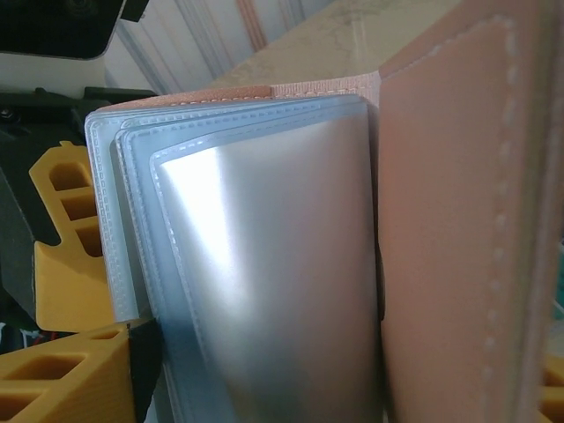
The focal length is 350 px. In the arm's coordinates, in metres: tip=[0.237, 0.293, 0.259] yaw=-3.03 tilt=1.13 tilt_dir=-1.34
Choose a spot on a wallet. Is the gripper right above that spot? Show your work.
Wallet: at (336, 244)
Where the gripper would land: (282, 334)
Error right in the picture ≈ 0.019 m
Error up in the picture ≈ 0.013 m
Picture right, in the arm's axes = (cos(yaw), sin(yaw)) = (cos(-3.03), sin(-3.03)) = (-0.994, -0.111)
Picture up, in the arm's axes = (-sin(yaw), cos(yaw)) = (0.111, -0.994)
Move = error right × picture right + error up × picture up = 0.019 × (-0.994, -0.111) + 0.013 × (0.111, -0.994) = (-0.017, -0.015) m
Target = tip + move = (0.237, 0.293) + (-0.017, -0.015) = (0.220, 0.278) m
Length of the move = √((-0.017)² + (-0.015)²) = 0.023 m
Lined up (within 0.02 m)? 0.023 ≥ 0.02, so no
